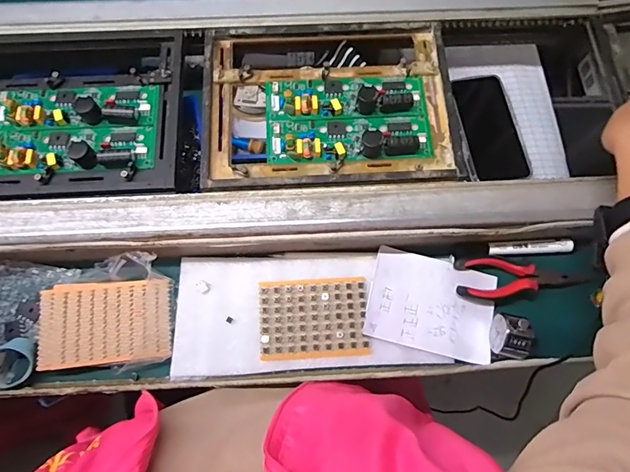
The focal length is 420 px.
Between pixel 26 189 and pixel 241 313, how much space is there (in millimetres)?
284

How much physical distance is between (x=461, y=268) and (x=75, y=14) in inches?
22.73

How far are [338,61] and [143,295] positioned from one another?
399mm

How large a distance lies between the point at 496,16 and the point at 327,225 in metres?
0.38

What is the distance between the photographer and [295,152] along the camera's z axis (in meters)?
0.48

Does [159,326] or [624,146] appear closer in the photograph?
[624,146]

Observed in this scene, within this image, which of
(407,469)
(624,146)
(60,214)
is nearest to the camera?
(407,469)

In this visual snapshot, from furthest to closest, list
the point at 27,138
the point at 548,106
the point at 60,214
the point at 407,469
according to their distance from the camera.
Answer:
the point at 548,106, the point at 27,138, the point at 60,214, the point at 407,469

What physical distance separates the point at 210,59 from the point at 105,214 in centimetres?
23.4

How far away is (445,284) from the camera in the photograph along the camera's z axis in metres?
0.49

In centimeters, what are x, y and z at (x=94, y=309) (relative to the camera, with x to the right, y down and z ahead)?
(-25.0, 8.4, 47.5)

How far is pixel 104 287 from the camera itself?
48.4 centimetres

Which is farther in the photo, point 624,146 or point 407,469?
point 624,146

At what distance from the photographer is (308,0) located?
0.57 meters

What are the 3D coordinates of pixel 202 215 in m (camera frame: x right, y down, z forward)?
(-0.122, -0.023, 0.454)

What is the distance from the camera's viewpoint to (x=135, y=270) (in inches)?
19.19

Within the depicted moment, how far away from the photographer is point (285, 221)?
1.477 ft

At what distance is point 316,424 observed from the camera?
0.31m

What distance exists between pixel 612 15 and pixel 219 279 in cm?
60.1

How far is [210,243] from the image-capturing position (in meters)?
0.46

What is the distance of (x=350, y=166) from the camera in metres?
0.48

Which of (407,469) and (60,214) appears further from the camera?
(60,214)

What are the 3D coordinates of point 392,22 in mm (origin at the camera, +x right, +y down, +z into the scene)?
(101, -279, 547)
